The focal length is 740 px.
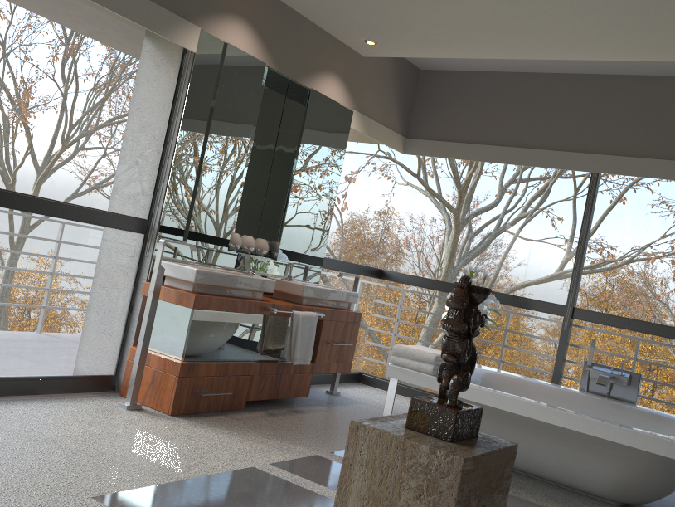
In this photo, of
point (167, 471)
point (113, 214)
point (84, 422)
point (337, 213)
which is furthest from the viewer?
point (337, 213)

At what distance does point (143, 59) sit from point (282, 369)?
484cm

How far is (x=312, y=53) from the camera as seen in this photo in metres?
5.55

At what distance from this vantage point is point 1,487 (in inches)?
108

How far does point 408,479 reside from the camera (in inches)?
62.4

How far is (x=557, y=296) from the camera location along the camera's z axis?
7645 mm

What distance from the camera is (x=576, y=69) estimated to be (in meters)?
5.95

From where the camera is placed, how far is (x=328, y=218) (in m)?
6.04

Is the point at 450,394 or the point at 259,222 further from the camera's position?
the point at 259,222

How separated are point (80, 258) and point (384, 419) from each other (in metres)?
4.46

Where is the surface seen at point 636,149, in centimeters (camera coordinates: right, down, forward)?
(236, -82, 571)

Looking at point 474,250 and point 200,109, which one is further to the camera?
point 474,250

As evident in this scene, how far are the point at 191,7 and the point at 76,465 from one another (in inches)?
109

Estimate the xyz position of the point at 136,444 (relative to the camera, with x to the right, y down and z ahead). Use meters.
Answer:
(-0.97, 0.92, 3.60)

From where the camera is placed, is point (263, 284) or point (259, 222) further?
point (259, 222)

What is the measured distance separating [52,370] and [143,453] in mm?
4597

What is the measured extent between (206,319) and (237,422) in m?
0.64

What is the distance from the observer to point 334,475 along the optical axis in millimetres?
3701

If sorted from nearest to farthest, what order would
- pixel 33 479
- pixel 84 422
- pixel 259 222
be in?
pixel 33 479, pixel 84 422, pixel 259 222

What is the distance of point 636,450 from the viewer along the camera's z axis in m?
3.92

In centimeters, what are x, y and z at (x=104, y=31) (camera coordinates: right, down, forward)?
(-274, -261, 875)

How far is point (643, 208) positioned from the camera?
7.41 metres

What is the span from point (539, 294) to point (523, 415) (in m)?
3.97
